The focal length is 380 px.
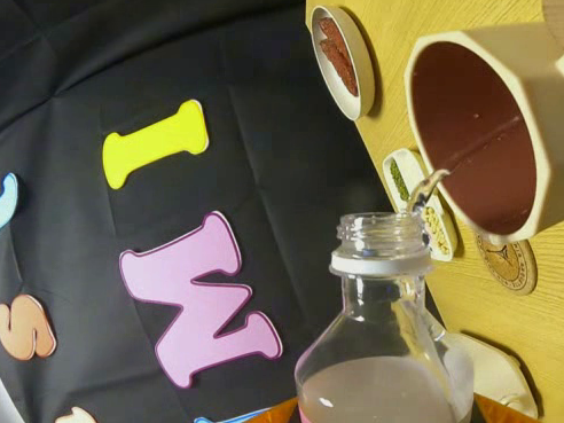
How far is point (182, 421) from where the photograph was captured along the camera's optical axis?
0.734 m

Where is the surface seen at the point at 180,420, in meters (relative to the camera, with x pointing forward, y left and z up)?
(0.736, 0.279, -0.533)

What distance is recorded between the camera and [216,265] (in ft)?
2.547

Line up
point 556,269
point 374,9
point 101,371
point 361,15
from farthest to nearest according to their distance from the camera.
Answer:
point 101,371, point 361,15, point 374,9, point 556,269

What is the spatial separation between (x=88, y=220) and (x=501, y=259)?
0.903 m

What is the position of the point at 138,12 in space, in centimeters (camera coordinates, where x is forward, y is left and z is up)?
(80.7, 42.9, 59.6)

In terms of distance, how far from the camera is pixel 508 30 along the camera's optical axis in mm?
82

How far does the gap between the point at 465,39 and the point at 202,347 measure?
80.2 centimetres

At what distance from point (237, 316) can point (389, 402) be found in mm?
691

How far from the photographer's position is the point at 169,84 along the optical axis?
901 mm

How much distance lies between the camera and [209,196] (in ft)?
2.656

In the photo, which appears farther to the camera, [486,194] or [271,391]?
[271,391]

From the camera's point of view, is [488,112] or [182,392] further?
[182,392]

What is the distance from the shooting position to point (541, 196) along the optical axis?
0.257ft

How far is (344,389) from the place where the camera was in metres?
0.100

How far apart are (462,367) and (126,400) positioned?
94.3cm

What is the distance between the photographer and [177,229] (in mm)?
810
